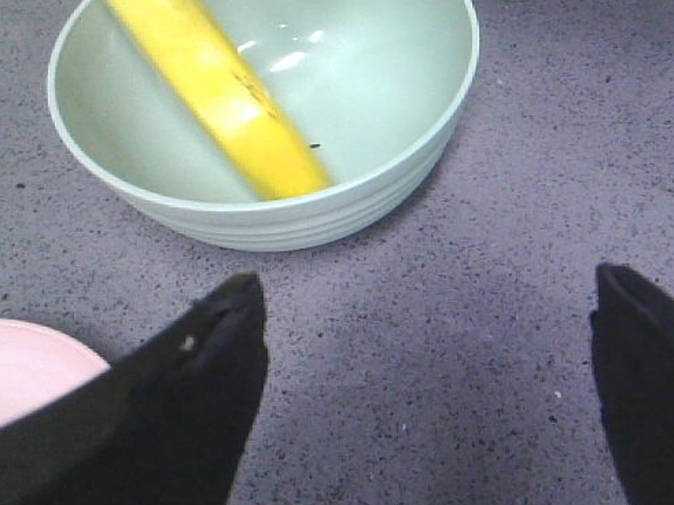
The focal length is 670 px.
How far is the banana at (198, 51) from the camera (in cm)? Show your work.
Real size ≈ 3.4 cm
Endpoints: (163, 78), (224, 32)
Size in pixels = √((224 - 163)² + (78 - 32)²) = 76 px
Depth = focal length · real size / size in pixels = 670 · 3.4 / 76 = 30.0 cm
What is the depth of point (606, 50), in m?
0.45
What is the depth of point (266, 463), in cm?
28.9
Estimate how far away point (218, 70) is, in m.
0.31
